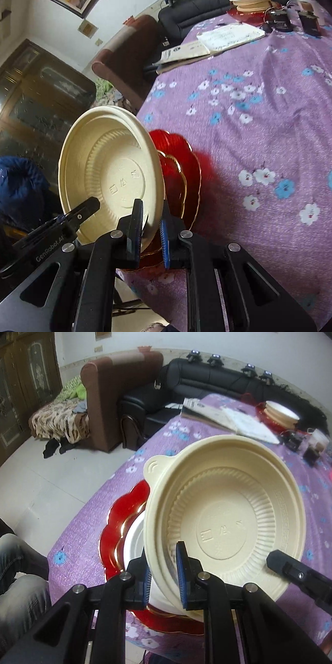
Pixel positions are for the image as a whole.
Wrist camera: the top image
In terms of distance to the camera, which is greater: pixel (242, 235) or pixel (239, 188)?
Pixel (239, 188).
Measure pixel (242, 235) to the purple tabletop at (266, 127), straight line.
13.2 cm.
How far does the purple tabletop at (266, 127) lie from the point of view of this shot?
16.8 cm.
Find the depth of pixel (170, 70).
36.4 cm.
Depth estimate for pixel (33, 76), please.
171.2 cm.
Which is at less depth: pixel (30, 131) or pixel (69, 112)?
Pixel (30, 131).
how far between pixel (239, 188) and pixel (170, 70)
35.0 cm.
